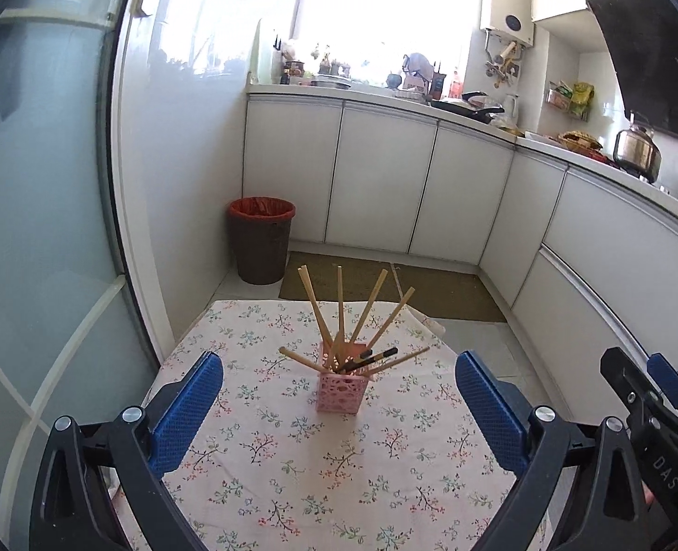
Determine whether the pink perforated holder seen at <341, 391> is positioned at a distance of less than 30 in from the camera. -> yes
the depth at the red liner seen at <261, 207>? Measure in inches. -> 46.1
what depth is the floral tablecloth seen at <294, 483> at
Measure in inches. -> 12.4
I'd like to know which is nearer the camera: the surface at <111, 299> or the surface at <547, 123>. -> surface at <111, 299>
